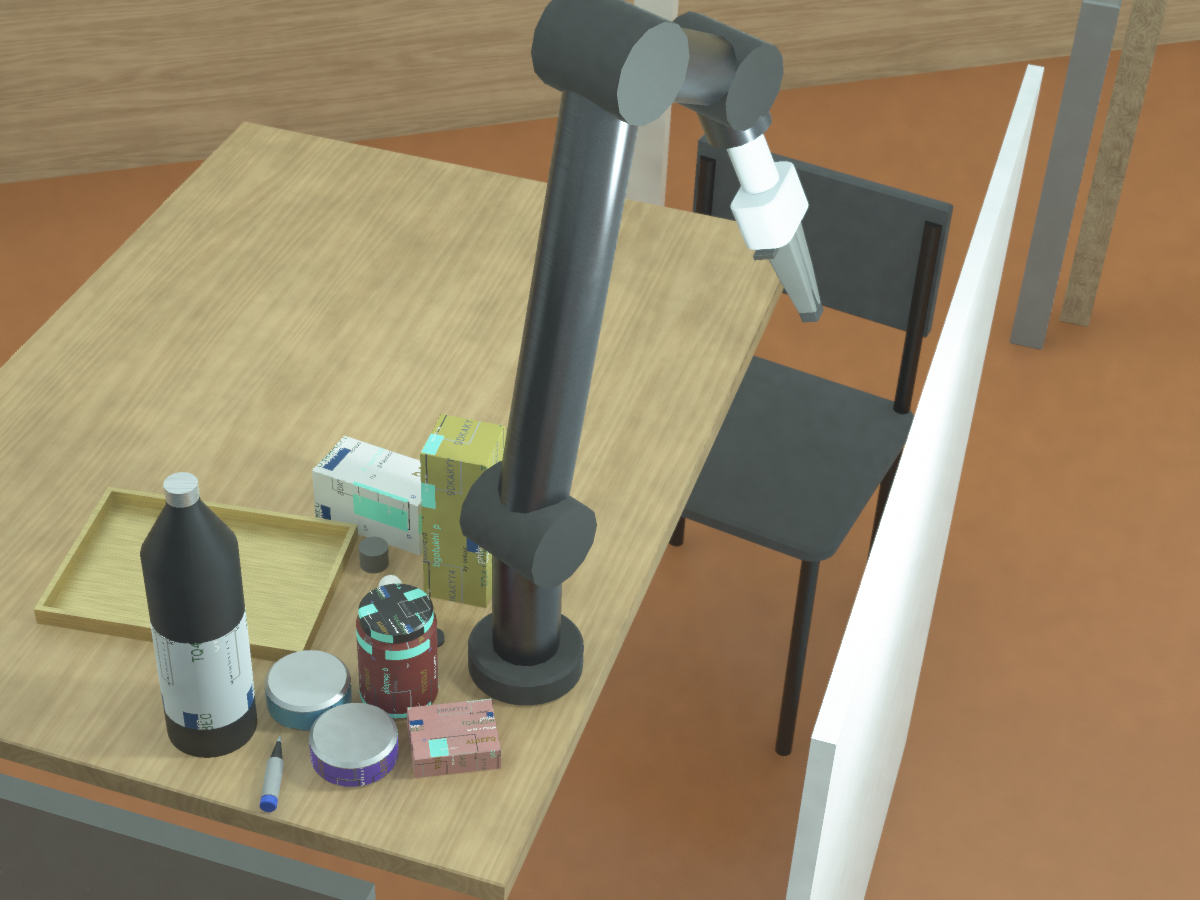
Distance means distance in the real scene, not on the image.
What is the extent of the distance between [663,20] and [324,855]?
175.8cm

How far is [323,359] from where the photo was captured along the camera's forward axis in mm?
2346

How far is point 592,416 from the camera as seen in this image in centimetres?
227.7

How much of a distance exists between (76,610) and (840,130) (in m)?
3.173

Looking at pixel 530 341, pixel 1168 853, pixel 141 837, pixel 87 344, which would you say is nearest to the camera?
pixel 141 837

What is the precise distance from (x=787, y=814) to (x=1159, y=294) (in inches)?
71.17

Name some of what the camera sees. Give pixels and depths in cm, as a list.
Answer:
- jar (397, 649): 181.6 cm

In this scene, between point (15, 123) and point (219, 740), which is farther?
point (15, 123)

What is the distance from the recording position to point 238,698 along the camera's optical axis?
1.805 m

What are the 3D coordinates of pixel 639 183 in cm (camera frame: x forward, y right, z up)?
(377.4, 7.9, 53.3)

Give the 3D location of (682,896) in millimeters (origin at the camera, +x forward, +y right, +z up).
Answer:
(2887, 126, -683)

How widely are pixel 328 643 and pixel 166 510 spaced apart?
0.332m

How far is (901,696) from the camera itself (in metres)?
2.519

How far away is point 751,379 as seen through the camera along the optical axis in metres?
3.156

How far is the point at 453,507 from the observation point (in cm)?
193.2

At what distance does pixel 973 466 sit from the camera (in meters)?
3.733

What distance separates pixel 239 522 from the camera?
6.883ft

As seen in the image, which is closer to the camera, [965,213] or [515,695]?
[515,695]
